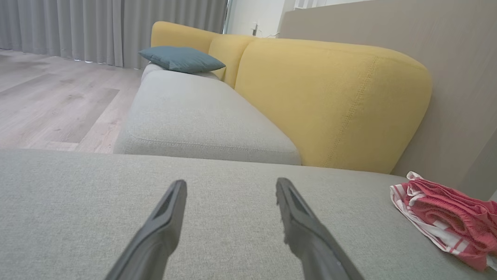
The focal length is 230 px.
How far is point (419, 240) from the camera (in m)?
0.349
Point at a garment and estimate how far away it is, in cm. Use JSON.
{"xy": [458, 221], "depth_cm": 32.6}
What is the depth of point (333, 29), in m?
1.166
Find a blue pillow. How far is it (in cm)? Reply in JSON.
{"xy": [181, 59], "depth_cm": 156.9}
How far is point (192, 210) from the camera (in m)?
0.306
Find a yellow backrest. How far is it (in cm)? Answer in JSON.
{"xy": [332, 95], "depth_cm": 68.6}
